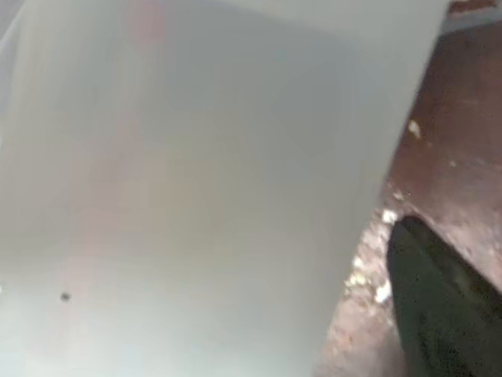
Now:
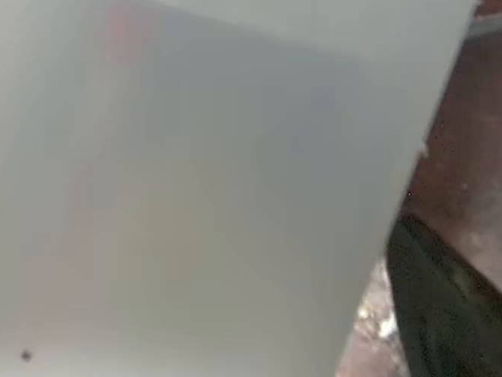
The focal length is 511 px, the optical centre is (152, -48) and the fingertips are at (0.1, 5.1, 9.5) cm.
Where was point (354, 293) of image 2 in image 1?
[352, 248]
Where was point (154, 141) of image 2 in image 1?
[181, 110]
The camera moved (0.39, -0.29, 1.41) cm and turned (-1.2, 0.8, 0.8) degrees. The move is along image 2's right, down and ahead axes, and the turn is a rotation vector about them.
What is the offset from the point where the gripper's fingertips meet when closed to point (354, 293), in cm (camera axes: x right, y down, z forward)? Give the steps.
Same point in image 1: (352, 248)
Lens distortion: small
With the camera's turn undone = (352, 248) rotated by (1.2, -0.8, -0.8) degrees = (345, 230)
Disparity in y = 230 − 293 = -63 px
Pixels from centre = 230 − (-48) = 278 px
Depth = (focal length × move down − pixels from centre × move ahead) ÷ disparity = (511 × (-0.29) − 278 × 1.41) ÷ (-63) = (-148.19 − 391.98) ÷ (-63) = -540.17 ÷ (-63) = 8.6 cm
Right of the camera ≈ 3.4 cm
Down from the camera ≈ 5.3 cm
Offset = (right, down, depth) − fingertips = (3.4, 5.3, 8.6) − (0.1, 5.1, 9.5) = (3.3, 0.2, -0.9) cm
Between the fingers? maybe
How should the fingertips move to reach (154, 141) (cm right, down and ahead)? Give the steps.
Same point in image 1: (181, 110)
Lens distortion: small
With the camera's turn undone = (181, 110) rotated by (1.2, -0.8, -0.8) degrees = (176, 98)
Disparity in y = 98 − 141 = -43 px
Pixels from centre = 98 − (-48) = 146 px
Depth = (focal length × move down − pixels from centre × move ahead) ÷ disparity = (511 × (-0.29) − 146 × 1.41) ÷ (-43) = (-148.19 − 205.86) ÷ (-43) = -354.05 ÷ (-43) = 8.2 cm
Right of the camera ≈ 0.0 cm
Down from the camera ≈ 2.8 cm
Offset = (right, down, depth) − fingertips = (0.0, 2.8, 8.2) − (0.1, 5.1, 9.5) = (-0.1, -2.3, -1.3) cm
Between the fingers? no
